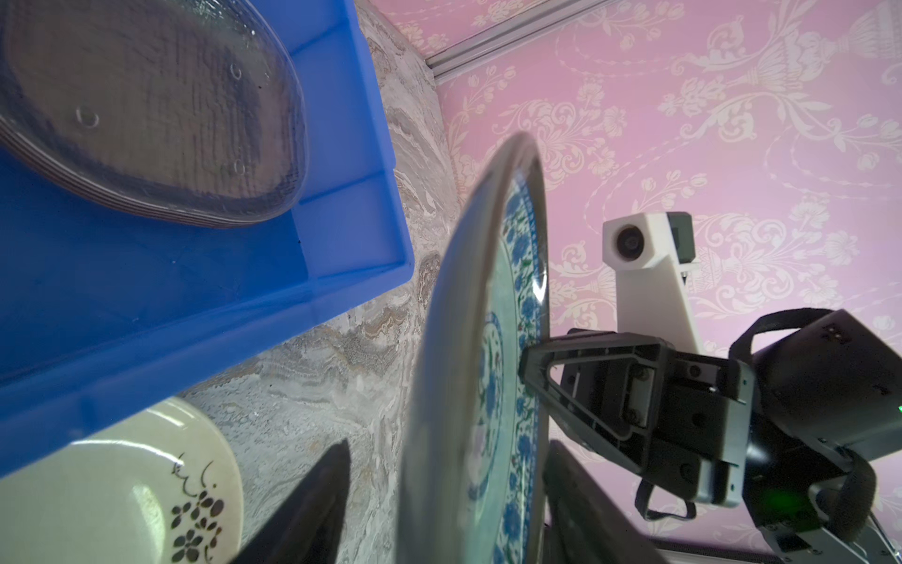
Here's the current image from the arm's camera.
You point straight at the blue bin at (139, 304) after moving 15.9 centimeters left and 0.3 centimeters up.
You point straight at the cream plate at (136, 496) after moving 15.1 centimeters left and 7.0 centimeters down.
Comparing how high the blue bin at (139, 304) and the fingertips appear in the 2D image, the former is higher.
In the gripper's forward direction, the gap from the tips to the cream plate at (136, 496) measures 2.9 centimeters.
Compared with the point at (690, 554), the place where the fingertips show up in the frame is higher.
